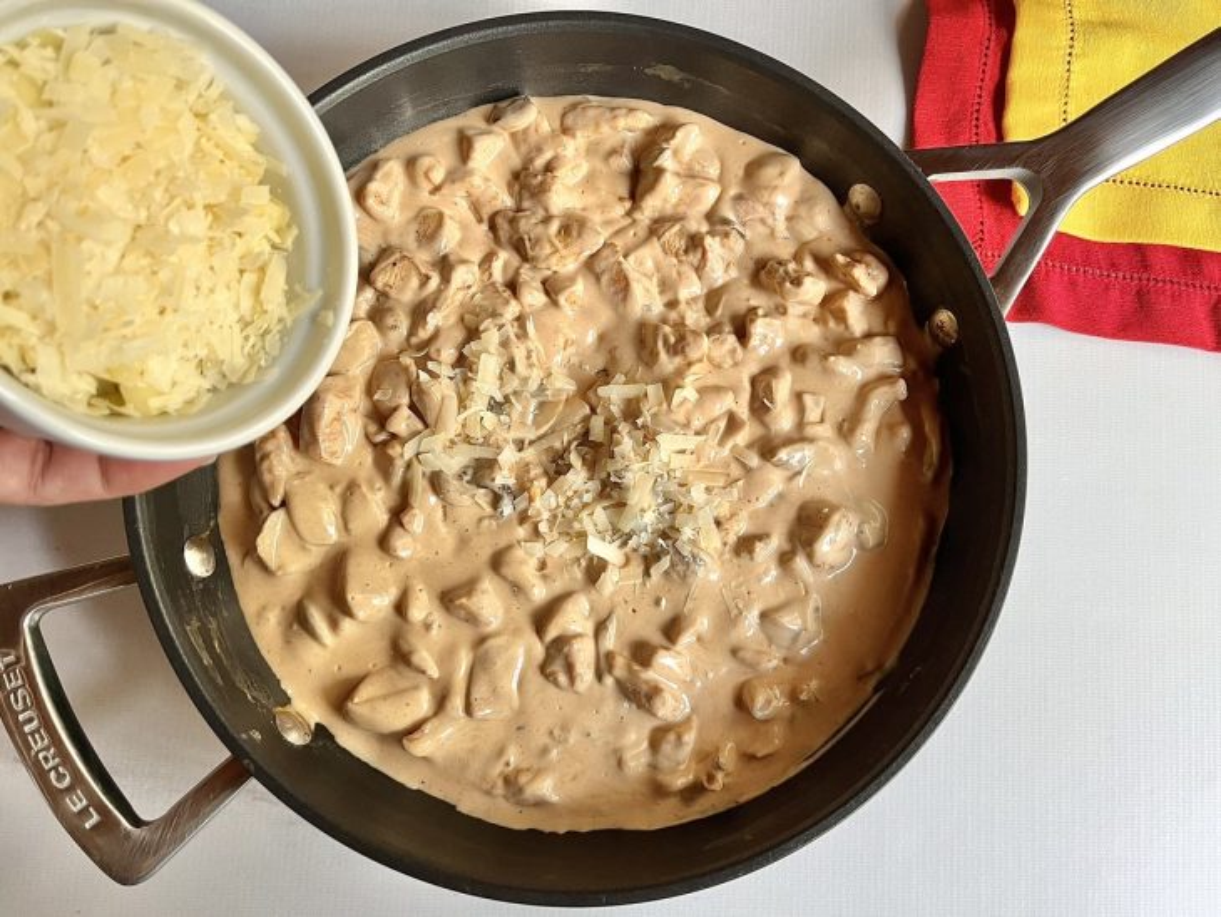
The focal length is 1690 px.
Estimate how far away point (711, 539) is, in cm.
56.4
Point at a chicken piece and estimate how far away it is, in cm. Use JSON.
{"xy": [549, 238], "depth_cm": 58.9}
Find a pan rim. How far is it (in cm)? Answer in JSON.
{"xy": [927, 713], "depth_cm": 55.2}
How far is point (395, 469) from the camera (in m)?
0.577
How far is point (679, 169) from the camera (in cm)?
60.5
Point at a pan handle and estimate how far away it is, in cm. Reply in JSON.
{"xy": [1089, 149], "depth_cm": 57.3}
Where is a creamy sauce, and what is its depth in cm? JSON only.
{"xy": [597, 471], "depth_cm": 56.5}
